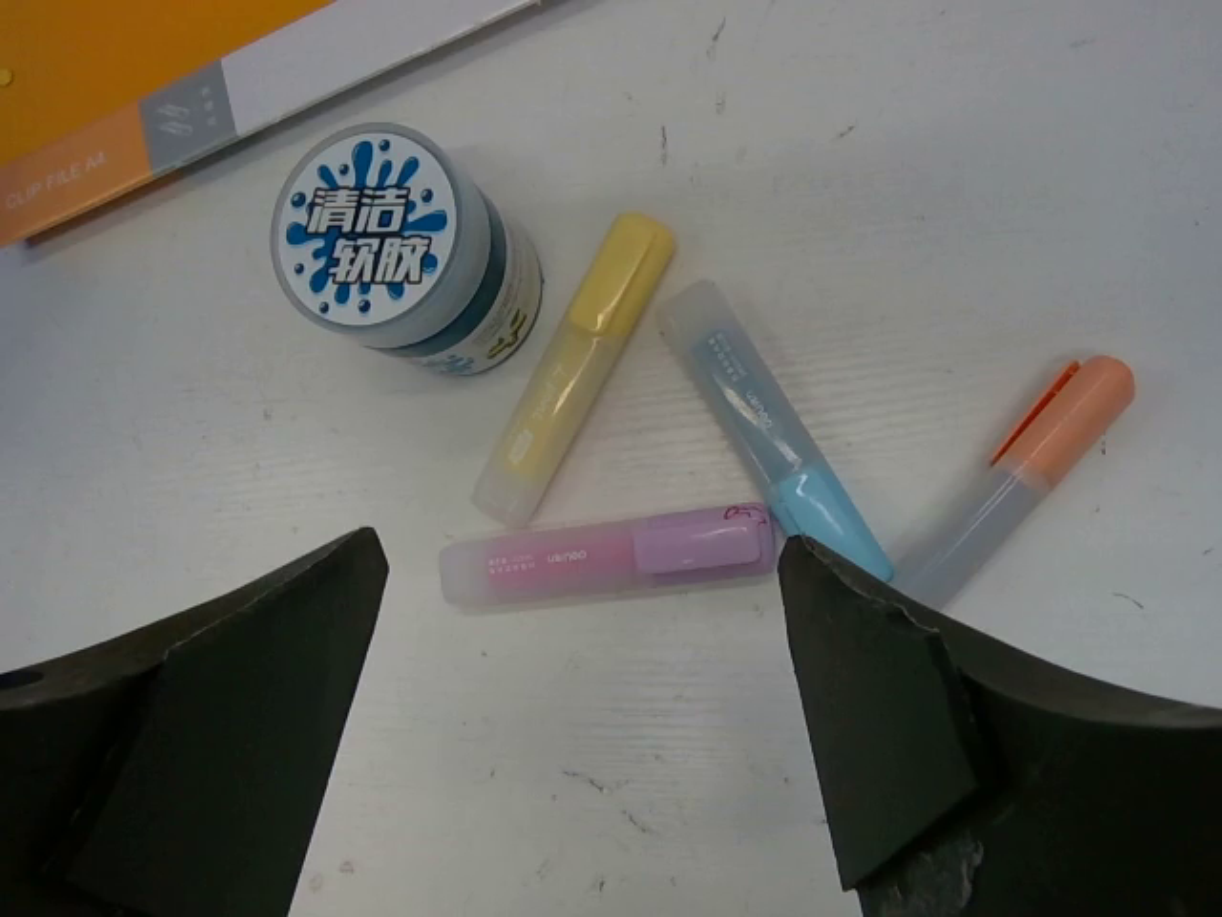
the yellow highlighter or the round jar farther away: The yellow highlighter.
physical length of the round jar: 3.5 inches.
